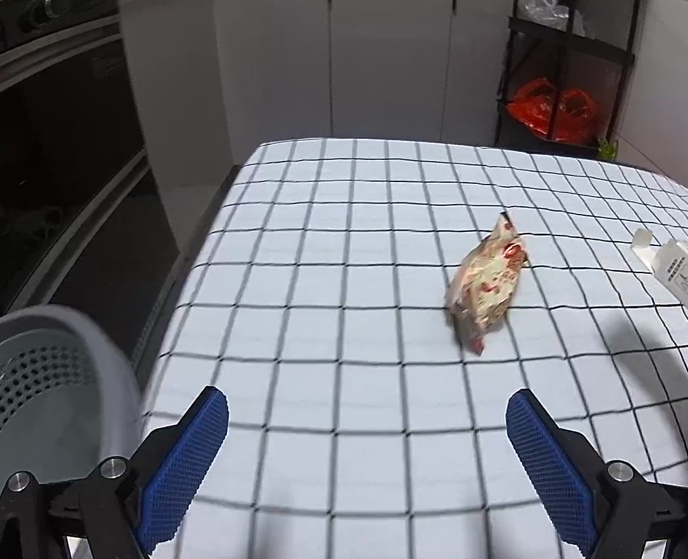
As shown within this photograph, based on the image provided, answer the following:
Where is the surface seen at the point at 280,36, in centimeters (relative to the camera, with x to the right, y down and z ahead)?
(-20.3, -72.8, 95.2)

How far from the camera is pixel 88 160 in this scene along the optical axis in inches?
19.84

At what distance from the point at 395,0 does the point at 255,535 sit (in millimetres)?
1182

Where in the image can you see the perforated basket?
(11, 419)

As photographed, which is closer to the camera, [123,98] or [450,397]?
[450,397]

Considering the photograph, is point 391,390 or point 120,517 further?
point 391,390

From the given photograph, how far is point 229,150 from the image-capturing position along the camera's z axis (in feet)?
3.924

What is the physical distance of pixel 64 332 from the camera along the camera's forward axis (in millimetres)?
237

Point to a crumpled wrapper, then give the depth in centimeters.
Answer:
(484, 289), 23.1 centimeters

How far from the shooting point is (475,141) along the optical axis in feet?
3.760

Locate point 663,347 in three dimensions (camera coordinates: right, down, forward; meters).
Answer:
(0.253, 0.053, 0.216)

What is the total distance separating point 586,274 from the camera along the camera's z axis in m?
0.282

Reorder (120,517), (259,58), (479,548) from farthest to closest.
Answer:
1. (259,58)
2. (479,548)
3. (120,517)

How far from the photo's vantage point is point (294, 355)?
0.237 meters

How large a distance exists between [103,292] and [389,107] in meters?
0.955

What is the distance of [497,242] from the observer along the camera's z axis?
27.0cm

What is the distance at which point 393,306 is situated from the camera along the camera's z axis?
0.266 meters

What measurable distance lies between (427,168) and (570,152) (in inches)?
24.10

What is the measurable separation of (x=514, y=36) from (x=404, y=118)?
1.472 feet
